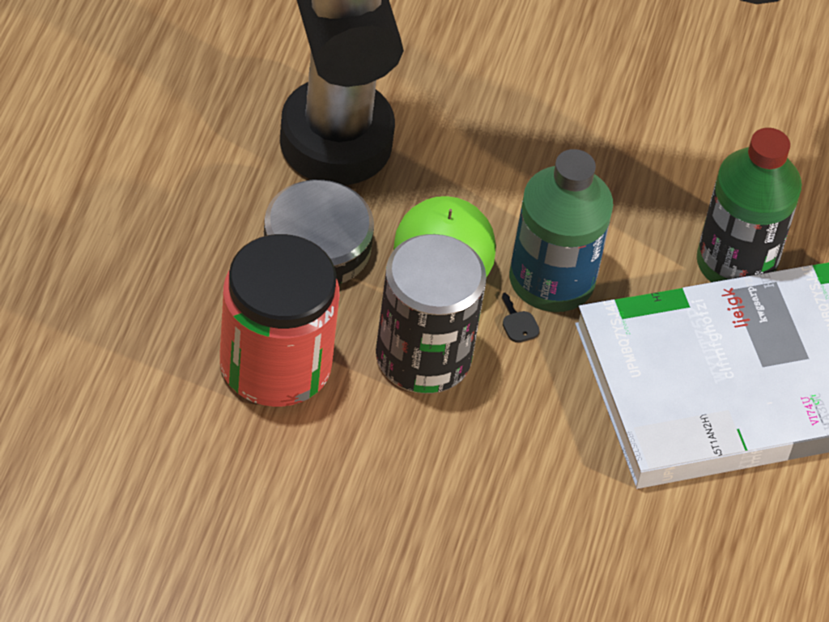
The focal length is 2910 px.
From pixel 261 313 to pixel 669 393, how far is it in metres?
0.324

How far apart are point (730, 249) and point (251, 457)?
1.339 feet

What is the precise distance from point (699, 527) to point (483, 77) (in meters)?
0.455

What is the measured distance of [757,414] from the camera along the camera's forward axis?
2190 millimetres

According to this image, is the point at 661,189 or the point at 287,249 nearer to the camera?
the point at 287,249

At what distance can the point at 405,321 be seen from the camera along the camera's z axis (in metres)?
2.135

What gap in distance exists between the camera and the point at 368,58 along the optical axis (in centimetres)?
220.4

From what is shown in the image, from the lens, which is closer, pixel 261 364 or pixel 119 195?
pixel 261 364

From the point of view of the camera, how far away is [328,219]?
2250 millimetres

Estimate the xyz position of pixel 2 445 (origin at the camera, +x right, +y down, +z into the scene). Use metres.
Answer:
(-0.304, 0.099, 2.143)

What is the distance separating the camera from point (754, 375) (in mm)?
2211

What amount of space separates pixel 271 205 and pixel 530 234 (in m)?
0.207

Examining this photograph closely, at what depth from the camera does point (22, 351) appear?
7.198 feet

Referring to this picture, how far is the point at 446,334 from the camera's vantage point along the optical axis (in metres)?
2.139

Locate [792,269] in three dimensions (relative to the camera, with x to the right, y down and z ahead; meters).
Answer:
(0.296, -0.033, 2.275)

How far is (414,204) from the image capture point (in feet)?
7.581
